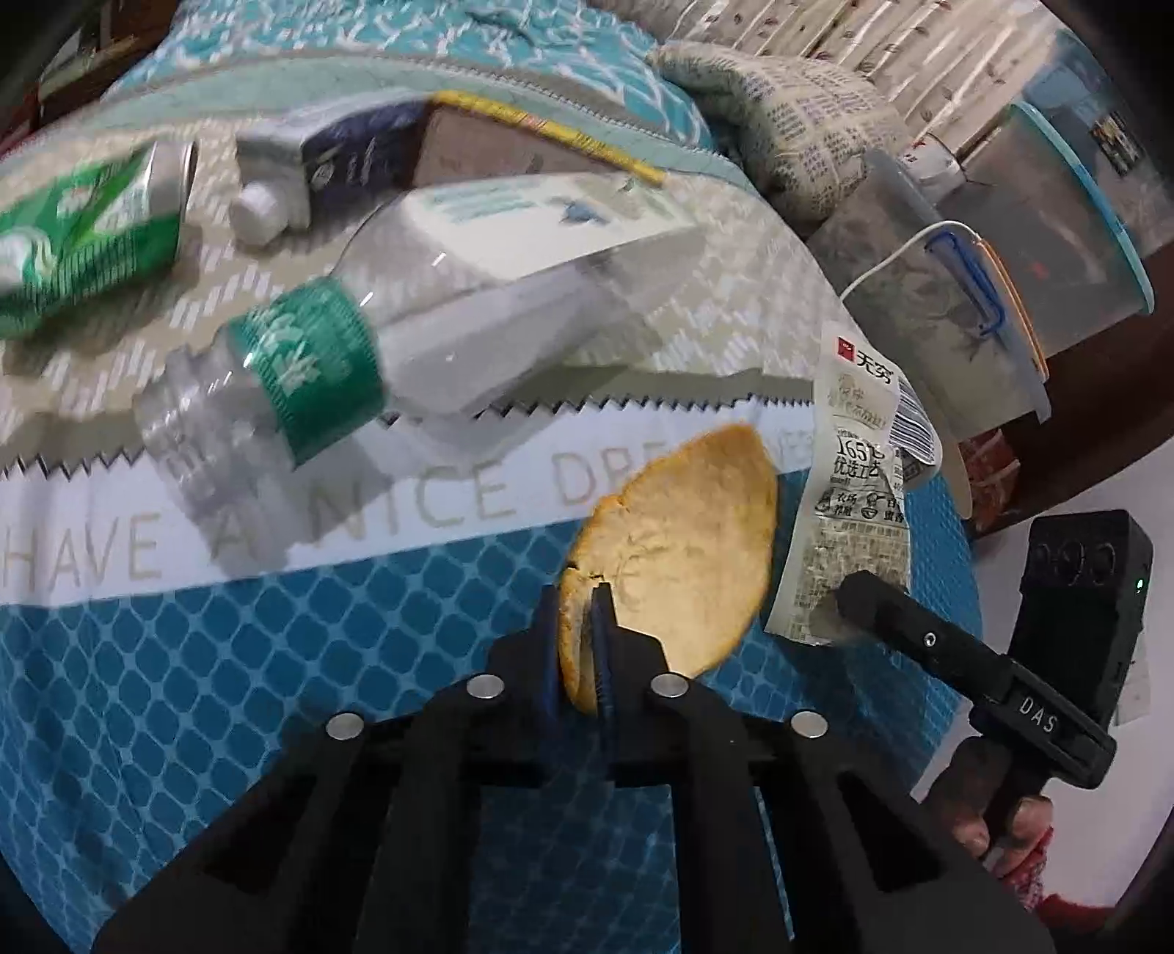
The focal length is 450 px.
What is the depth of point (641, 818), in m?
0.12
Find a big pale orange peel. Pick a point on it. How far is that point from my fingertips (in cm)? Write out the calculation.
Where the fingertips would meet: pixel (575, 611), depth ≈ 13.1 cm
Big pale orange peel: pixel (676, 536), depth ≈ 13.4 cm
Ahead = object depth − fingertip depth = 13.4 − 13.1 = 0.3 cm
Right of the fingertips ≈ 3.0 cm
Down from the fingertips ≈ -2.2 cm
Total distance = √(ahead² + right² + down²) = √(0.3² + 3.0² + (-2.2)²) = 3.7 cm
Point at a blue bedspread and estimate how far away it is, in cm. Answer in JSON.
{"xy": [221, 661], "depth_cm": 8.4}
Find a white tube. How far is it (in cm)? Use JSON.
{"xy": [316, 169], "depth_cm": 11.9}
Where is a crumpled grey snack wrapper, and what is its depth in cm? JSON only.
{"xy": [859, 500], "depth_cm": 14.1}
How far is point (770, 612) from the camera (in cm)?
16.9
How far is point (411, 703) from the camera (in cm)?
10.4
